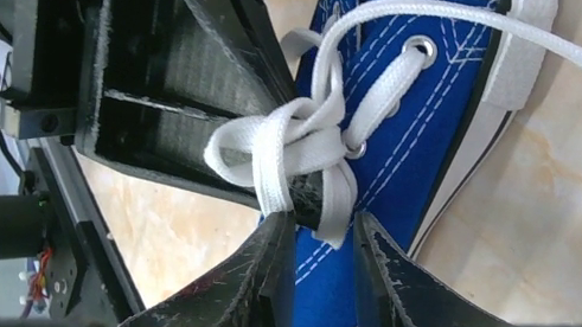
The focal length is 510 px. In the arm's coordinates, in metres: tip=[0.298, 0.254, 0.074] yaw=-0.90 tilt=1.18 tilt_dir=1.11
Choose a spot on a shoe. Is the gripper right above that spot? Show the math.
Shoe: at (416, 82)
Where the gripper would land: (433, 220)
Offset right in the image ≈ 0.023 m (measured in the arm's xy plane; from this camera angle, the point appears left of the landing spot)
Offset up in the image ≈ 0.040 m
Image right, in the arm's axes = (cos(yaw), sin(yaw)) = (cos(-0.90), sin(-0.90)) = (0.622, -0.783)
Image up, in the arm's axes = (-sin(yaw), cos(yaw)) = (0.783, 0.622)
Move = offset right × image right + offset up × image up = 0.023 × (0.622, -0.783) + 0.040 × (0.783, 0.622) = (0.046, 0.007) m
Goal = tip + move = (0.298, 0.254) + (0.046, 0.007) = (0.344, 0.261) m
Distance to move = √(0.046² + 0.007²) = 0.047 m
Lined up (within 0.02 m)? 0.047 ≥ 0.02, so no
